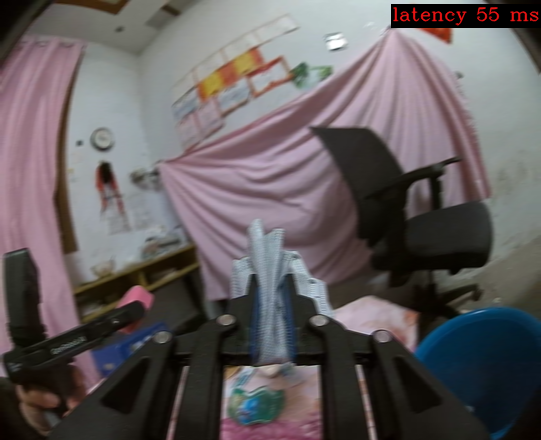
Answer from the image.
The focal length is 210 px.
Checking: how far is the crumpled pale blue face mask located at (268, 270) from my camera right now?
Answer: 122 mm
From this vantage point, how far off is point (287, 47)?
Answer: 954 mm
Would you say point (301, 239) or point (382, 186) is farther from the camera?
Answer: point (301, 239)
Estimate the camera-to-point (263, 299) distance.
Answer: 106 mm
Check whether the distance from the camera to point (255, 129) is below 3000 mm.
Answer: yes
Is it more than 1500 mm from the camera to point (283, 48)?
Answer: no
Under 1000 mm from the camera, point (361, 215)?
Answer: yes
